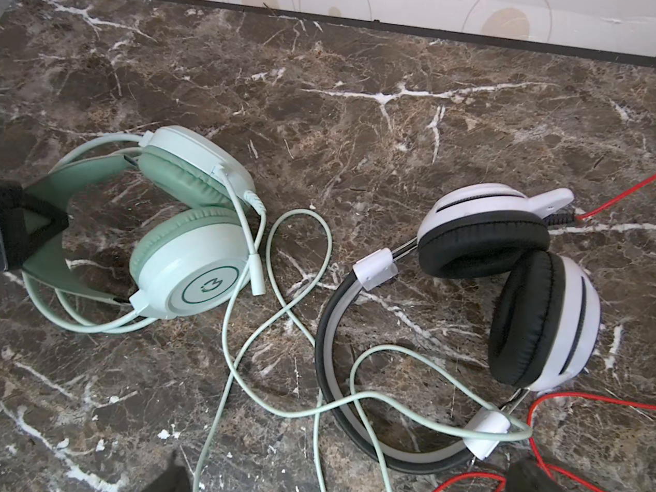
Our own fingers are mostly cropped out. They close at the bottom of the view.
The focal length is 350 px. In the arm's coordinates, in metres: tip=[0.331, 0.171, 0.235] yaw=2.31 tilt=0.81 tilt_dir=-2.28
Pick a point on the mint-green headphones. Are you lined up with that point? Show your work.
Mint-green headphones: at (194, 254)
Spot straight below the gripper: (377, 433)
Error right in the picture ≈ -0.138 m
Error up in the picture ≈ 0.126 m
Picture right, in the arm's axes = (cos(yaw), sin(yaw)) = (cos(2.31), sin(2.31)) = (-0.674, 0.739)
Picture up, in the arm's axes = (-sin(yaw), cos(yaw)) = (-0.739, -0.674)
Move = error right × picture right + error up × picture up = -0.138 × (-0.674, 0.739) + 0.126 × (-0.739, -0.674) = (0.000, -0.187) m
New position = tip + move = (0.331, 0.171) + (0.000, -0.187) = (0.331, -0.016) m
Length of the move = √(0.000² + (-0.187)²) = 0.187 m
Lined up (within 0.02 m)? 0.187 ≥ 0.02, so no
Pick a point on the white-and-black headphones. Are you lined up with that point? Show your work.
White-and-black headphones: at (484, 228)
Spot straight below the gripper: (377, 433)
Error right in the picture ≈ 0.081 m
Error up in the picture ≈ 0.129 m
Picture right, in the arm's axes = (cos(yaw), sin(yaw)) = (cos(2.31), sin(2.31)) = (-0.674, 0.739)
Picture up, in the arm's axes = (-sin(yaw), cos(yaw)) = (-0.739, -0.674)
Move = error right × picture right + error up × picture up = 0.081 × (-0.674, 0.739) + 0.129 × (-0.739, -0.674) = (-0.150, -0.027) m
New position = tip + move = (0.331, 0.171) + (-0.150, -0.027) = (0.181, 0.144) m
Length of the move = √((-0.150)² + (-0.027)²) = 0.152 m
Lined up (within 0.02 m)? 0.152 ≥ 0.02, so no
